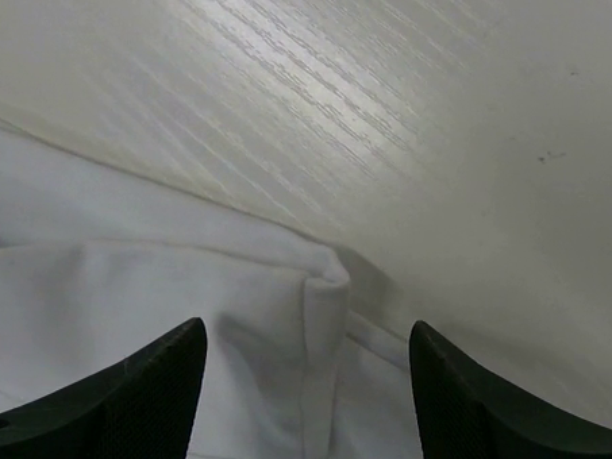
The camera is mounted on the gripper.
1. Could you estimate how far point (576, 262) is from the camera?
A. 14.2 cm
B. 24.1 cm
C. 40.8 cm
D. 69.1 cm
A.
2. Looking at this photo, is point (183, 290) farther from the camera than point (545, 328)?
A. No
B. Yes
B.
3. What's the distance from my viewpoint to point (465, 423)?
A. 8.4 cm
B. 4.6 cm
A.
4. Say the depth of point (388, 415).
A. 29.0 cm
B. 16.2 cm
B.
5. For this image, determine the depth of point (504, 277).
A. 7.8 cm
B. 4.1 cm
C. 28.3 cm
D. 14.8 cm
D.
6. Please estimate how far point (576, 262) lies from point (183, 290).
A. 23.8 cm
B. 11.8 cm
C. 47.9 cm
B.
